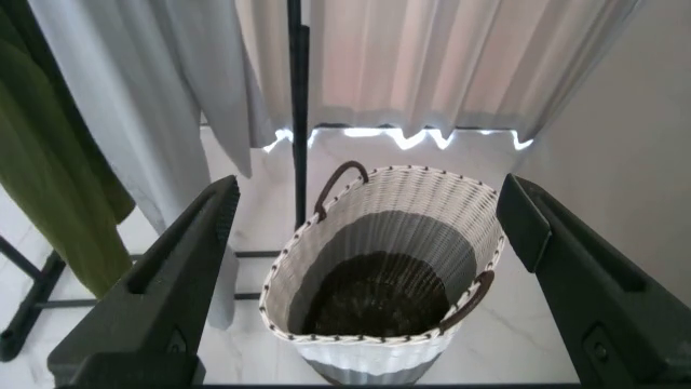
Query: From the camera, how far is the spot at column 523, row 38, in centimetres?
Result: 133.8 cm
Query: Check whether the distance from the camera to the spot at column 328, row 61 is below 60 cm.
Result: no
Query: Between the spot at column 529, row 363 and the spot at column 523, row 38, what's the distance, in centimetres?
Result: 116.3 cm
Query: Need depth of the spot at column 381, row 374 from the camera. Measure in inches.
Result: 24.2 in
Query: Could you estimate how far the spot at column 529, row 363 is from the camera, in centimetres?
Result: 95.5 cm
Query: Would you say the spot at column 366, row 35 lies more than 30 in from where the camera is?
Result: yes
